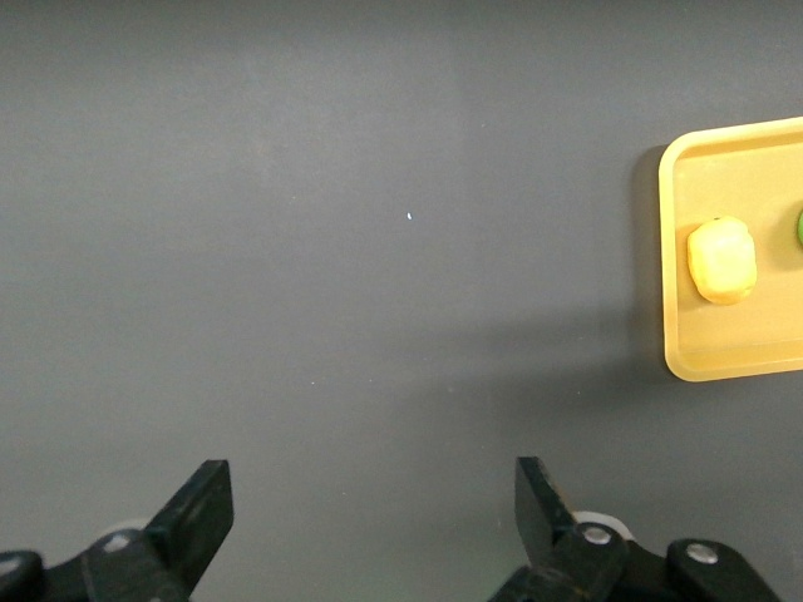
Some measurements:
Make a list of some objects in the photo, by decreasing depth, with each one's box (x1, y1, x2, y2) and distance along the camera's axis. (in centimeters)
- yellow tray: [659, 118, 803, 381]; 51.2 cm
- yellow bell pepper: [688, 217, 757, 305]; 47.9 cm

